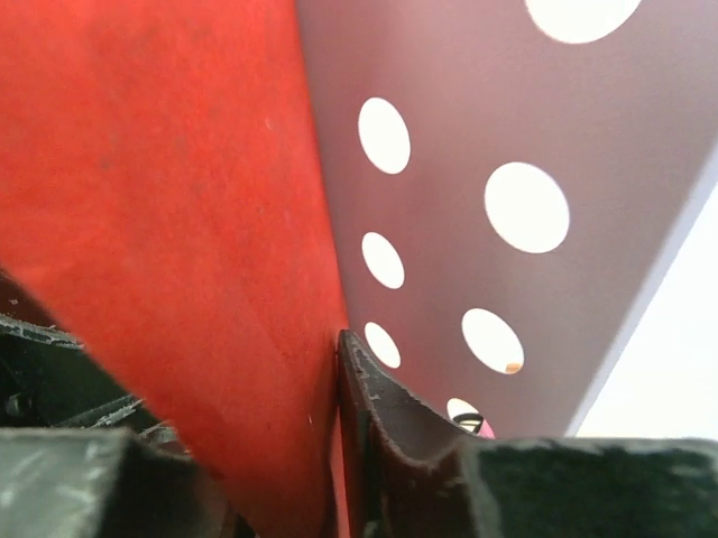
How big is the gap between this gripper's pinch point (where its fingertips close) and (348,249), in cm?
3.2

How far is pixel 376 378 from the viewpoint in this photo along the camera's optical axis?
0.103 m

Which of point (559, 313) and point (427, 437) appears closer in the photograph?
point (427, 437)

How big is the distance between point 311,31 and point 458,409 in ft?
0.388

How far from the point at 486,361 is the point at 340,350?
3.9 cm

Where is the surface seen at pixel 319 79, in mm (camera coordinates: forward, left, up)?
(133, 11, 52)

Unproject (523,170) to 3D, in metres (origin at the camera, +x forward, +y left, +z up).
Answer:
(0.095, -0.031, 0.019)

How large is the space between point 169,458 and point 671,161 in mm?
79

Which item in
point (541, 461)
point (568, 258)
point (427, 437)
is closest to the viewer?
point (541, 461)

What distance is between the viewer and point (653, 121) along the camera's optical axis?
74 mm

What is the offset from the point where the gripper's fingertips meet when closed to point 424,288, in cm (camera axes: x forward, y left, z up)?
(-1.1, -3.2, 1.6)

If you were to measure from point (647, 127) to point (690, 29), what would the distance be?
0.045 ft

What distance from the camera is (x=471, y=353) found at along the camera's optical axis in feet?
0.442

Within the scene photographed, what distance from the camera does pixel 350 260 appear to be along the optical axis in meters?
0.162

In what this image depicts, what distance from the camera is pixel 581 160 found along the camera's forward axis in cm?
8.5

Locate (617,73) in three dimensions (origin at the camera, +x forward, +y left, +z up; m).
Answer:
(0.075, -0.039, 0.029)

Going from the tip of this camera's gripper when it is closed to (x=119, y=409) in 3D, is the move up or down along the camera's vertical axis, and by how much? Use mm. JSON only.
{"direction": "down", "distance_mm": 21}

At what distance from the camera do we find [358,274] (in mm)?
161

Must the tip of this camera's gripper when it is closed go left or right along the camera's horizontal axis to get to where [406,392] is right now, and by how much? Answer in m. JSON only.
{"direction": "right", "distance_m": 0.023}

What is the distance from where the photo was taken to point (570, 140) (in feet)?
0.280

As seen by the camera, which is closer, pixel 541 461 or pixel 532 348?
pixel 541 461

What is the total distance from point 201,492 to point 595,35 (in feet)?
0.267

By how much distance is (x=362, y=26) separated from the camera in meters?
0.110

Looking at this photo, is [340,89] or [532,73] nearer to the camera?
[532,73]

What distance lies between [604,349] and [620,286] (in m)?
0.016

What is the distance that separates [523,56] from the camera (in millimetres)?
85

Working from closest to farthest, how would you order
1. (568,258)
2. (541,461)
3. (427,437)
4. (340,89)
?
(541,461) → (427,437) → (568,258) → (340,89)
